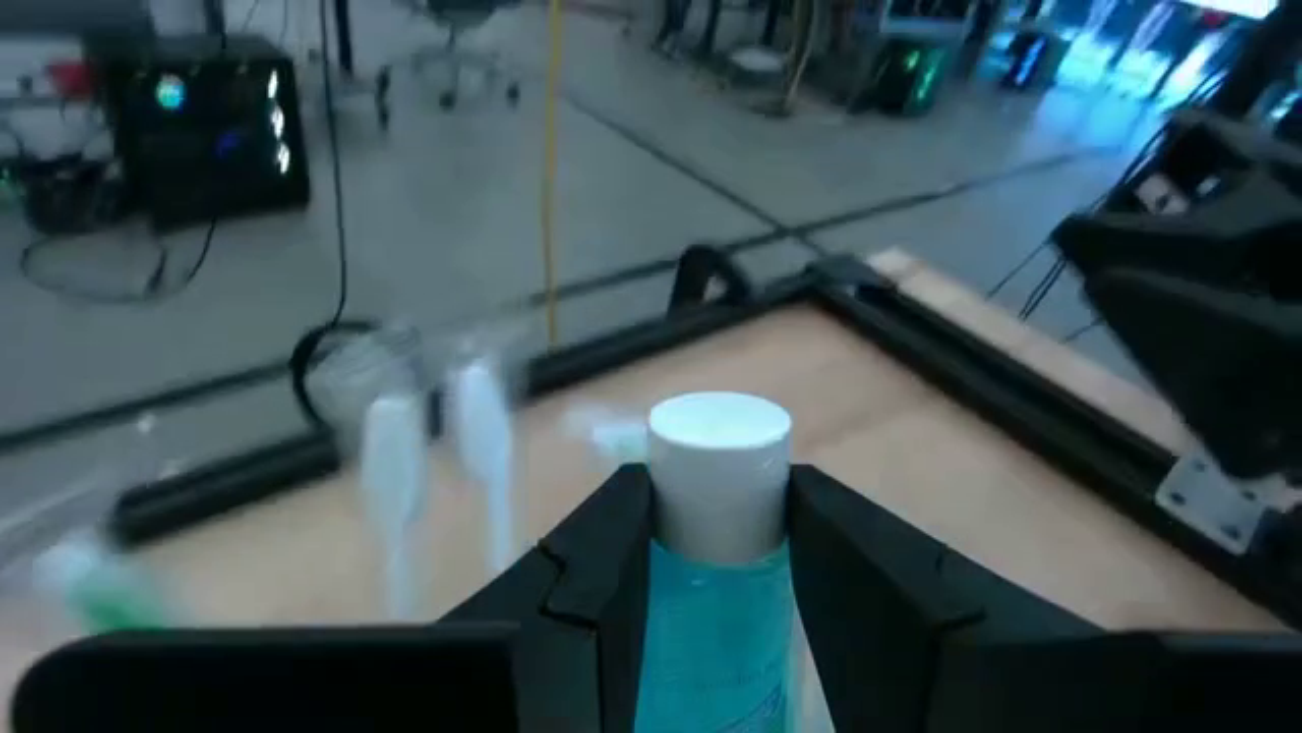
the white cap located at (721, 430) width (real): 2.0 cm
